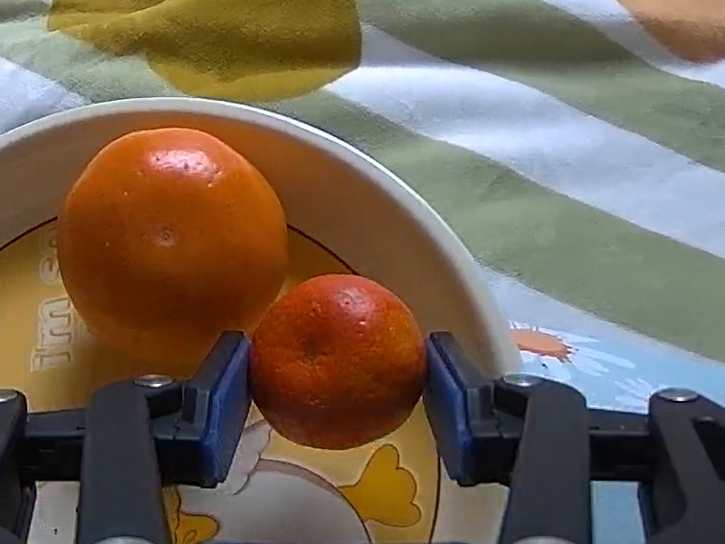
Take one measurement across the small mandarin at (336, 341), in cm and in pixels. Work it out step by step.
True size ≈ 3.3 cm
Edges: (333, 275), (342, 449)
Size in the image = sqrt((342 - 333)^2 + (449 - 275)^2) = 174 px
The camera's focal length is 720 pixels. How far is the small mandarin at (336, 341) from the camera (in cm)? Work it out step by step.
Depth = focal length * true size / size in the image = 720 * 3.3 / 174 = 13.7 cm
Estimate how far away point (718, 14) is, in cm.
51.3
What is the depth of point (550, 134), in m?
0.464
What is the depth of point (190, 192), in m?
0.169
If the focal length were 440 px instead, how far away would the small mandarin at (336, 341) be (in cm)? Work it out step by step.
Depth = focal length * true size / size in the image = 440 * 3.3 / 174 = 8.3 cm
